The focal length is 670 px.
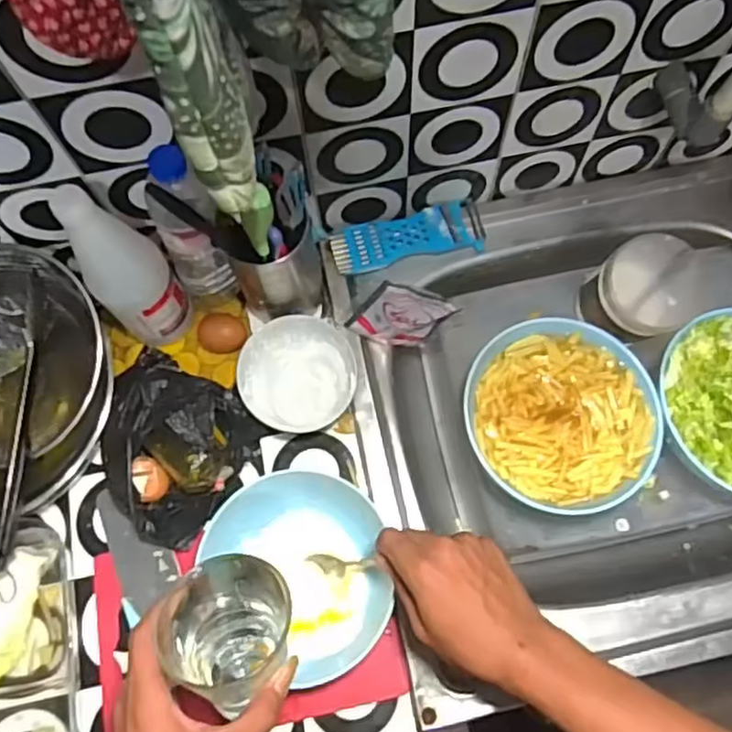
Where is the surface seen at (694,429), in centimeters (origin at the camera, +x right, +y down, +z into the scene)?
(29.6, 5.7, 60.6)

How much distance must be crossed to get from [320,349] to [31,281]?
0.288 metres

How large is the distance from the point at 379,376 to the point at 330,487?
0.456 ft

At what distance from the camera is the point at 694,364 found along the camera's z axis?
24.28 inches

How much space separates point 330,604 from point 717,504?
14.79 inches

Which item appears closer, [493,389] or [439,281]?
[493,389]

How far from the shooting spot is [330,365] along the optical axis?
70.7 cm

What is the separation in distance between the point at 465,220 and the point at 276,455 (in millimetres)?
335

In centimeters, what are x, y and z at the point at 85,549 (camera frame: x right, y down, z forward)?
(-27.9, 18.2, 68.0)

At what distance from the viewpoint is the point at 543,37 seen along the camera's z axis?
1.801 ft

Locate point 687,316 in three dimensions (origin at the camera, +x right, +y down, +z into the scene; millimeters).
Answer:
(310, -49, 644)

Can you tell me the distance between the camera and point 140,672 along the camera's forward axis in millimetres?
458

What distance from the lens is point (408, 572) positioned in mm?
503

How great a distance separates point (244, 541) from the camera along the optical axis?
630mm

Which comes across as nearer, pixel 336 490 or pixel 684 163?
pixel 336 490

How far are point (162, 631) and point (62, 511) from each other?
0.271 meters

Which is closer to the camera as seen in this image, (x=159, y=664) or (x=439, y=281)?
(x=159, y=664)

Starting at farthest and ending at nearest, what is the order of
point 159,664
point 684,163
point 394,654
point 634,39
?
point 684,163 → point 394,654 → point 634,39 → point 159,664

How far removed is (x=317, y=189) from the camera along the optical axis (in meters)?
0.680

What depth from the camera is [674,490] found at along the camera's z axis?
650 mm

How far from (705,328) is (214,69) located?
1.763 ft

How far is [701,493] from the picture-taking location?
64.5 cm

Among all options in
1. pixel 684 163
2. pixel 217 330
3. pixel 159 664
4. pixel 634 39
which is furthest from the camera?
pixel 684 163
